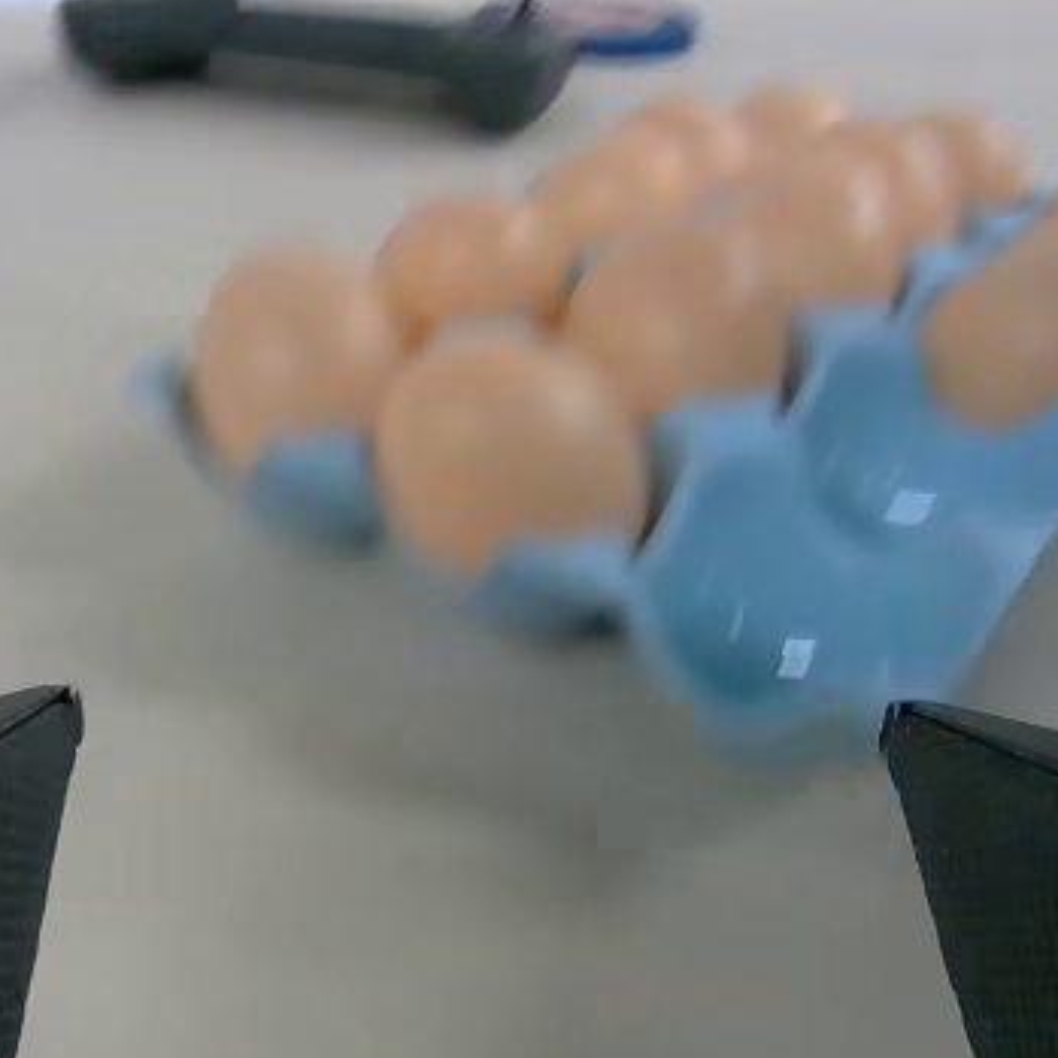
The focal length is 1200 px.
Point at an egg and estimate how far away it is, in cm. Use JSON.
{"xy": [507, 444], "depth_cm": 17.1}
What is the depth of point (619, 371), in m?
0.204
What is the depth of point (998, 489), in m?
0.204
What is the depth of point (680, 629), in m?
0.175
